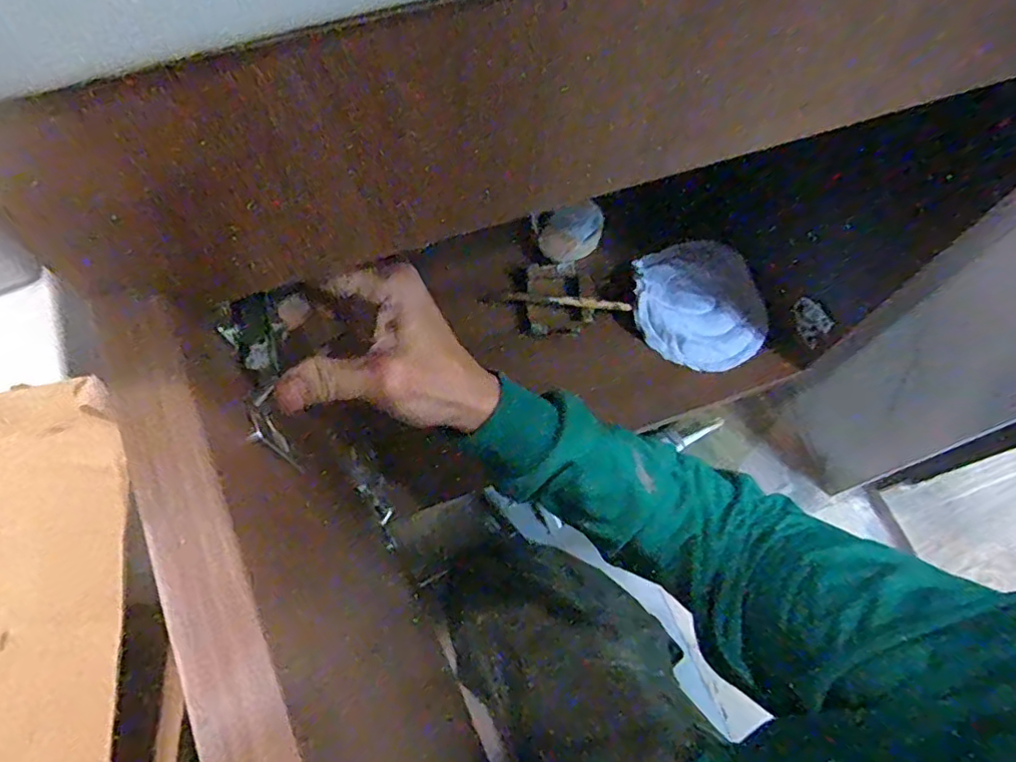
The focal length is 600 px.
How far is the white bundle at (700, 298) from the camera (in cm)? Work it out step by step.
Edge pixels: (632, 311), (767, 311)
Real size ≈ 15.4 cm
Apparent size = 767 - 632 = 135 px
Distance from the camera = focal length · real size / apparent size = 600 · 15.4 / 135 = 68.4 cm
